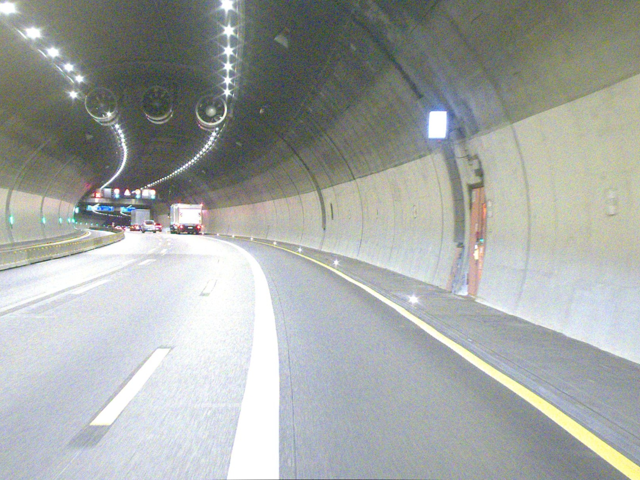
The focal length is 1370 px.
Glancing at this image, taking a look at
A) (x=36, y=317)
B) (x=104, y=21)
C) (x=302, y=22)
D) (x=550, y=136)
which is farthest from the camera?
(x=104, y=21)

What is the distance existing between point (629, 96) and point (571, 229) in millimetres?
4383

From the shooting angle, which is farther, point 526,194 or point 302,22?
point 302,22

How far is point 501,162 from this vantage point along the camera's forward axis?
24.1 metres

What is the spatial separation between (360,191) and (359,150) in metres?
6.82

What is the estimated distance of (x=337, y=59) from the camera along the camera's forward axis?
118 ft

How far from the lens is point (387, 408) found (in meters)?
11.4

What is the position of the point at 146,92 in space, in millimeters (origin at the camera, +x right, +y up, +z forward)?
(-8901, 7539, 70334)

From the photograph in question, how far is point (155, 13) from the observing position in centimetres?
4329

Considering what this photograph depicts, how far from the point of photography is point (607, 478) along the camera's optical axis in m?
8.38

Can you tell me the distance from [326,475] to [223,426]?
7.16ft

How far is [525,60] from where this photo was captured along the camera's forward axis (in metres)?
18.9

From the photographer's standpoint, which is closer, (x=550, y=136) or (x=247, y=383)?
(x=247, y=383)

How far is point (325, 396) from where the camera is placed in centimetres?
1220

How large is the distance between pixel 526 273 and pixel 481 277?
467 cm

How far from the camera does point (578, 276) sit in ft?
60.1

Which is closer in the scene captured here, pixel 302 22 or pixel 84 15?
pixel 302 22

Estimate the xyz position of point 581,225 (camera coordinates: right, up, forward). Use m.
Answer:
(3.51, 0.20, 18.44)

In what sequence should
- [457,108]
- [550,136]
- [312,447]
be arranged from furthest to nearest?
[457,108] → [550,136] → [312,447]

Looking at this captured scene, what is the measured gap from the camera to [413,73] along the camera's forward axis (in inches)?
1104

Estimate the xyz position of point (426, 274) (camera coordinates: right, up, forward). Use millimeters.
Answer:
(2707, -871, 34966)

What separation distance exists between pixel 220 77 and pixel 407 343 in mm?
43309

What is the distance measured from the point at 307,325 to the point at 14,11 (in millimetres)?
22807
